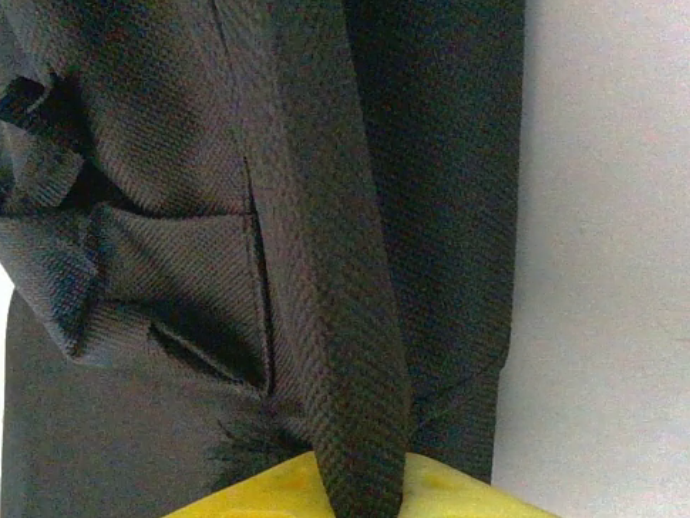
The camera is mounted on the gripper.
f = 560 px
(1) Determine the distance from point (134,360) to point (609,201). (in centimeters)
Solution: 12.3
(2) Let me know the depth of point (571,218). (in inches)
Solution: 4.0
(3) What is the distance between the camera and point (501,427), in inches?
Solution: 4.9
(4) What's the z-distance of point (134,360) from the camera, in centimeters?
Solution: 15.1
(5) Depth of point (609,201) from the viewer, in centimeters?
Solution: 9.5
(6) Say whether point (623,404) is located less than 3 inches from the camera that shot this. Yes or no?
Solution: No.
